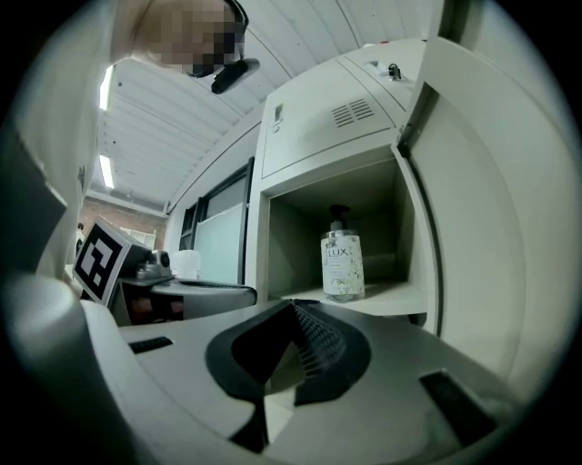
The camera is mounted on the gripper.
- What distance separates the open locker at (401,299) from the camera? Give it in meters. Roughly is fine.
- I'd estimate 0.16 meters.
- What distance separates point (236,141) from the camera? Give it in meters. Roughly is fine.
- I'd estimate 1.39 meters.
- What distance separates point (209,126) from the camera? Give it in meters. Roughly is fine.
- I'd estimate 1.31 meters.
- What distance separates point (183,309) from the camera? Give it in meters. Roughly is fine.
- I'd estimate 0.10 meters.
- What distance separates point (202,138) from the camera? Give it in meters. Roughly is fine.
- I'd estimate 1.45 meters.
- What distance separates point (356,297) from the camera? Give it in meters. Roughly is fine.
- I'd estimate 0.20 meters.
